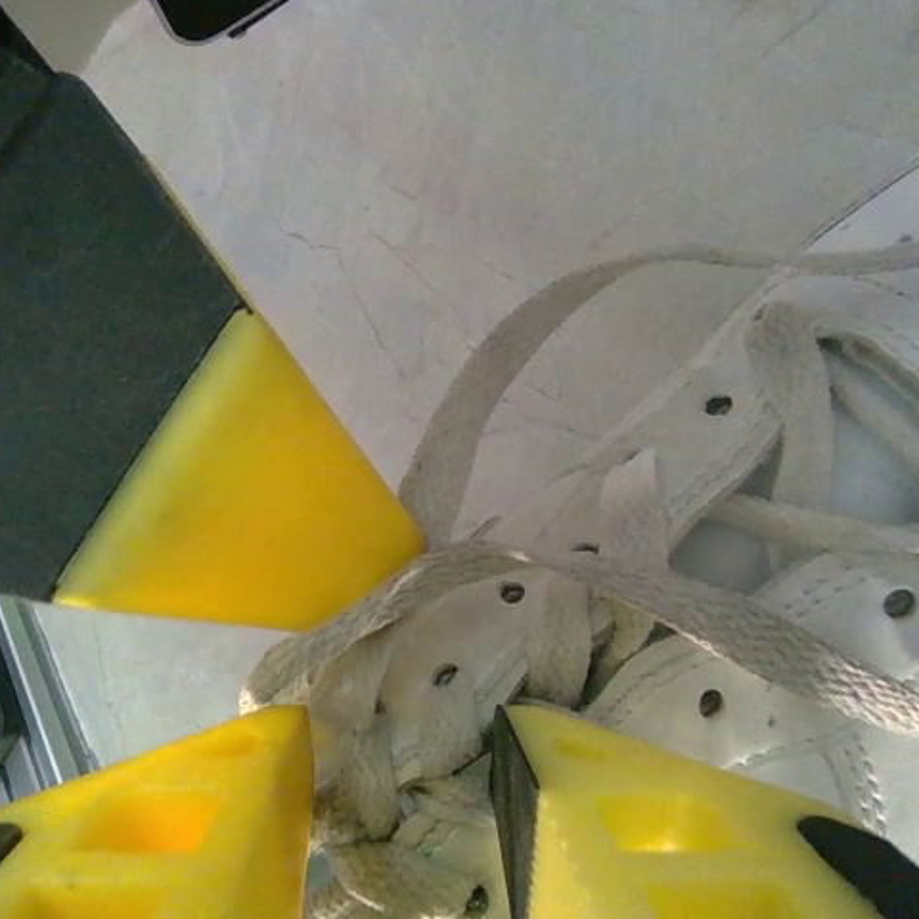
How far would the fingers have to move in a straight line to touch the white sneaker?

5.9 centimetres

